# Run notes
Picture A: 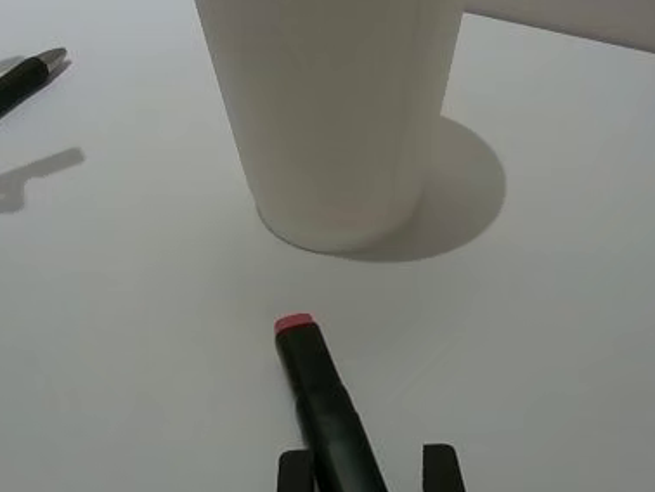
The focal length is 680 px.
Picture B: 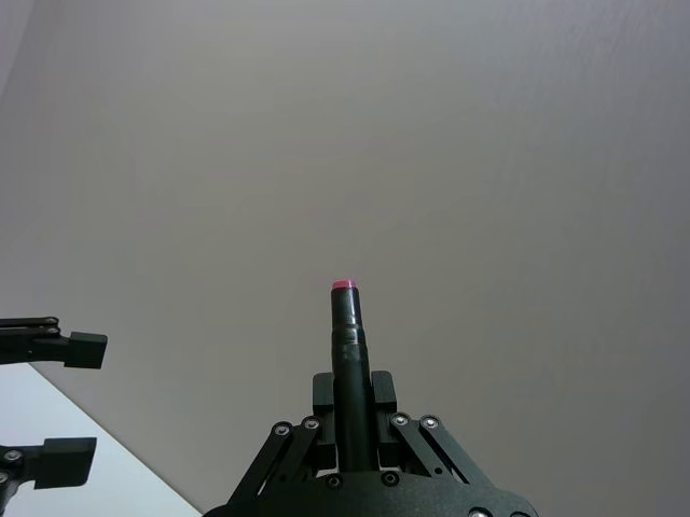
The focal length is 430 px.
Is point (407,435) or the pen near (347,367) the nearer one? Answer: point (407,435)
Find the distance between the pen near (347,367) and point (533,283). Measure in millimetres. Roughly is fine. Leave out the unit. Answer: 211
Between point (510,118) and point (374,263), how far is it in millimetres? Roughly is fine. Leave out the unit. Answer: 156
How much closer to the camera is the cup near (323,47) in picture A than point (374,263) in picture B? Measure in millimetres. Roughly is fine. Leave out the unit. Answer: 178
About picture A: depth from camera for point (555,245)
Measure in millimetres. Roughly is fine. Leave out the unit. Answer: 258
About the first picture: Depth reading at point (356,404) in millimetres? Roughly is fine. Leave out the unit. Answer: 213
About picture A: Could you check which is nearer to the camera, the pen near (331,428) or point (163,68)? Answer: pen near (331,428)
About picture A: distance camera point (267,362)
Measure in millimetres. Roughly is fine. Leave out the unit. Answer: 224
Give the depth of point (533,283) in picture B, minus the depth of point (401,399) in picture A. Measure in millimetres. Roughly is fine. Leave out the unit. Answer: 92
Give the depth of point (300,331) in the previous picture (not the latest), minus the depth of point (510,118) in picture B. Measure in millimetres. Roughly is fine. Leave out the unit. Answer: -110
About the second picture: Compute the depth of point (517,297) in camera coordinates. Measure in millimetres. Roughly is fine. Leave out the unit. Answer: 309
